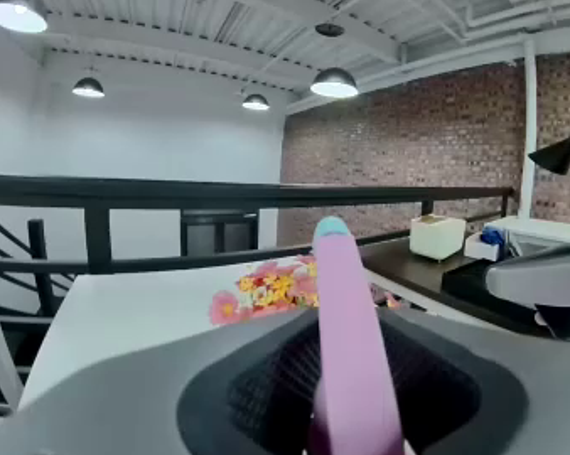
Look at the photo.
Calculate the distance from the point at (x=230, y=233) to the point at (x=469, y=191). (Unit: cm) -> Approximately 490.6 cm.
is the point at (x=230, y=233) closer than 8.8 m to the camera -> yes
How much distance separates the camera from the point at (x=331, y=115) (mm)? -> Approximately 4549 mm.
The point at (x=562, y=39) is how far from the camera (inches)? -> I'd say 43.6 in.
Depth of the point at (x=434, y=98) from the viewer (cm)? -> Around 269.8 cm.
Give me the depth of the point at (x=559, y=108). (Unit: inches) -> Around 54.7 in.
